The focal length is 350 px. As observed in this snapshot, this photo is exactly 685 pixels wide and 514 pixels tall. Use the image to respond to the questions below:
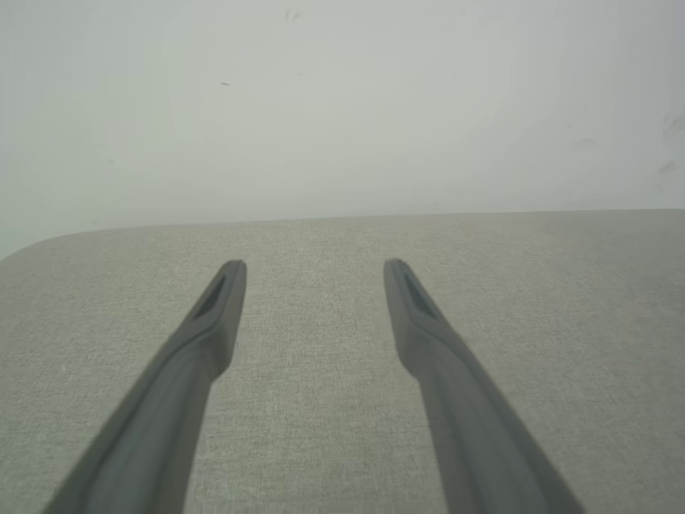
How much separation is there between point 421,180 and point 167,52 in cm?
46.9

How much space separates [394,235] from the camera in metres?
0.436

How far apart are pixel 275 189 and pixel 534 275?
0.440 m

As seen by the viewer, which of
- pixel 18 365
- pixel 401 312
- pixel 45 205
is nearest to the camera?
pixel 401 312

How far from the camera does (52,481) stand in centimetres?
18.8

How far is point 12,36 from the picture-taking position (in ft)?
1.533

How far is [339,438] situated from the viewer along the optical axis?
0.217 m

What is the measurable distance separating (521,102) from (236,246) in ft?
1.776

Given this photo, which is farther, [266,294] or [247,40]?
[247,40]

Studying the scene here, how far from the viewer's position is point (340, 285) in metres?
0.343

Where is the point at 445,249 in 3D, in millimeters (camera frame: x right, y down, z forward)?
(117, -9, 406)

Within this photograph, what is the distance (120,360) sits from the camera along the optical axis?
0.261 meters

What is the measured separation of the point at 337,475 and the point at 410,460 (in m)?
0.043

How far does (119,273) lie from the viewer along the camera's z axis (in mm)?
365

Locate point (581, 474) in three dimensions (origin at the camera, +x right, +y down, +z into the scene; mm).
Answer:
(137, 125, 206)

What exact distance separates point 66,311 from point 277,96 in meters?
0.423

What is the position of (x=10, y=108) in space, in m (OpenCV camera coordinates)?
(-0.535, -0.238, 0.518)

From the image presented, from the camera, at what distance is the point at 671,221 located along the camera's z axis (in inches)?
19.51

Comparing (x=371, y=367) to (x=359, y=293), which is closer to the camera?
(x=371, y=367)

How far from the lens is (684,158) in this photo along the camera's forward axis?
2.309ft

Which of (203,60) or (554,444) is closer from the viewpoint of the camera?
(554,444)

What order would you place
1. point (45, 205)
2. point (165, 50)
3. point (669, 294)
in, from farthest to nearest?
point (45, 205) → point (165, 50) → point (669, 294)

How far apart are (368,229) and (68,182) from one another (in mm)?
544
